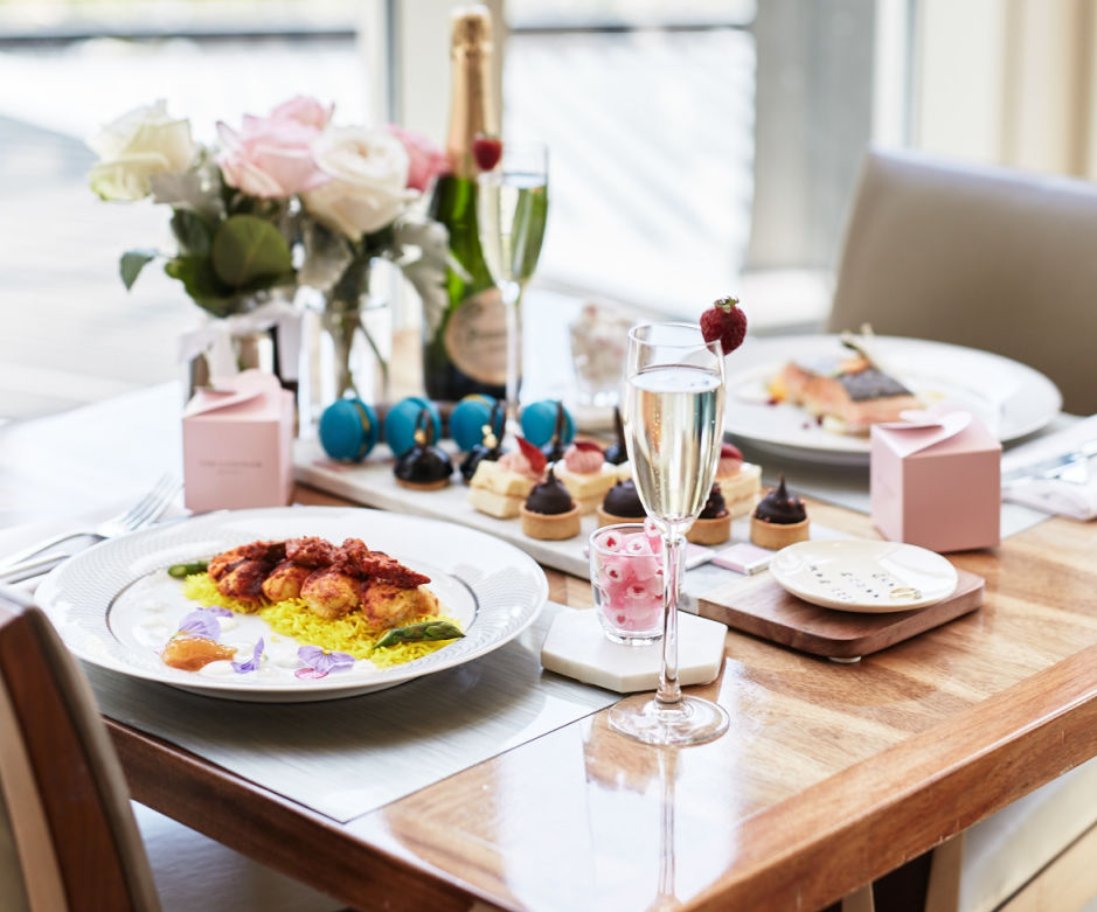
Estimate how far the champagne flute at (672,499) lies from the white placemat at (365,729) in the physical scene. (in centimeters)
20 cm

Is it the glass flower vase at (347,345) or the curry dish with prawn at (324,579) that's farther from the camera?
The glass flower vase

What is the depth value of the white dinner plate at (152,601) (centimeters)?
122 cm

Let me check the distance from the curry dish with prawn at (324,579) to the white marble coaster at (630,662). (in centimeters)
18 cm

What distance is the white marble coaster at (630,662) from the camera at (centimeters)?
116 cm

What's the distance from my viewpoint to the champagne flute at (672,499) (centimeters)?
106 cm

